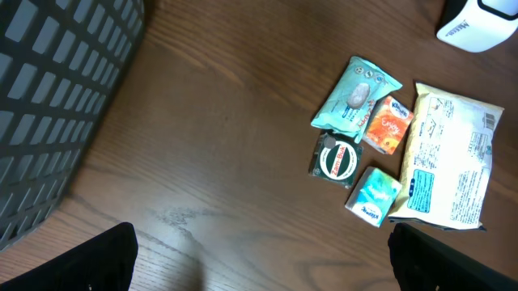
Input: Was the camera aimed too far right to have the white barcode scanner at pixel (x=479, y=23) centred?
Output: no
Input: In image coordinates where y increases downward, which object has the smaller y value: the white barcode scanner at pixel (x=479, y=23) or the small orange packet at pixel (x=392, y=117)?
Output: the white barcode scanner
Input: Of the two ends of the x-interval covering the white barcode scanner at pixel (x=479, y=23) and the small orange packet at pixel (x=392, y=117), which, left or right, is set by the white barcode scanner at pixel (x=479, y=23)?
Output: right
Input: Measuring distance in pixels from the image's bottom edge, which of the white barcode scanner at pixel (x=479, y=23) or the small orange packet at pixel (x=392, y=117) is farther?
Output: the white barcode scanner
